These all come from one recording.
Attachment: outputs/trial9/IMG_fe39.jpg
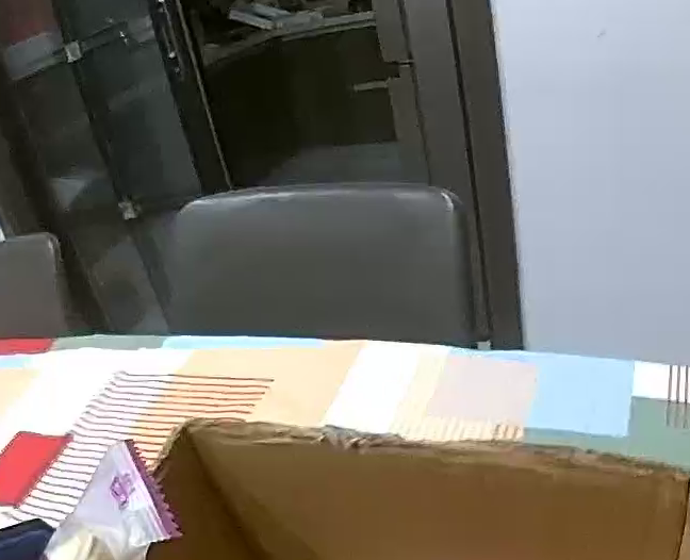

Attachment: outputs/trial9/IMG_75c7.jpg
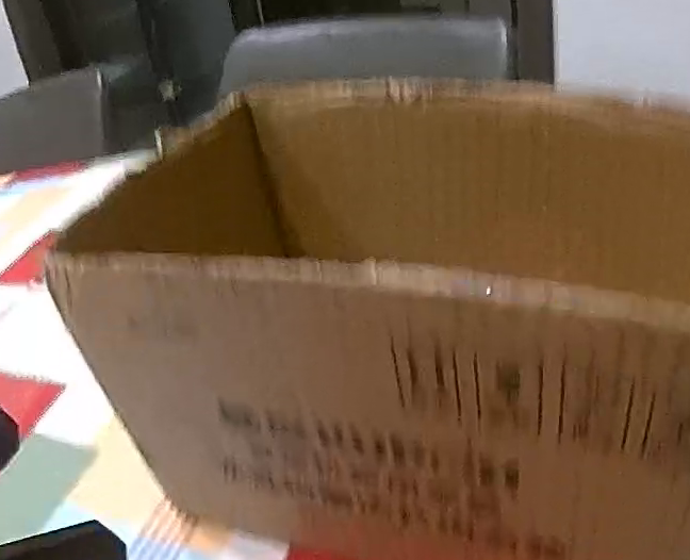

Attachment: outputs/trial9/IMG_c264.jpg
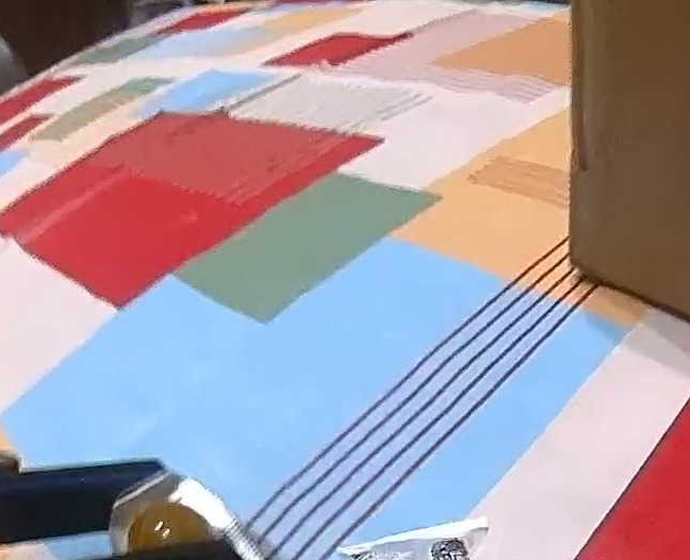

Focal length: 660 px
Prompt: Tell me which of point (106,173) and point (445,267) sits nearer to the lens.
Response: Closer: point (445,267)

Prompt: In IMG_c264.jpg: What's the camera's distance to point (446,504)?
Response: Somewhere near 16.7 centimeters.

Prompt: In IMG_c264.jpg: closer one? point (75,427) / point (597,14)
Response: The nearer one is point (597,14).

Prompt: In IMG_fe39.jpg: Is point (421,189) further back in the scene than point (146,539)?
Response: Yes

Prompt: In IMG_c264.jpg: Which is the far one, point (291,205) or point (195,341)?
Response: Looks like point (291,205).

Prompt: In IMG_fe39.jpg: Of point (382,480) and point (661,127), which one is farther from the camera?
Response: Point (661,127).

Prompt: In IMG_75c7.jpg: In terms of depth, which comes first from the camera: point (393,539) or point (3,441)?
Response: Going with point (3,441).

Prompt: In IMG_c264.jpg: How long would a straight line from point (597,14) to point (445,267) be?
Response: It's about 11.9 centimeters.

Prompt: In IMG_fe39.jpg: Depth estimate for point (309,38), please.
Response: It's 337.3 centimeters away.

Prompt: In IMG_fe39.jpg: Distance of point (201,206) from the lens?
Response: It's roughly 76.3 centimeters from the lens.

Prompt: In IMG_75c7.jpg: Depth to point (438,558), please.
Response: Estimated at 22.0 centimeters.

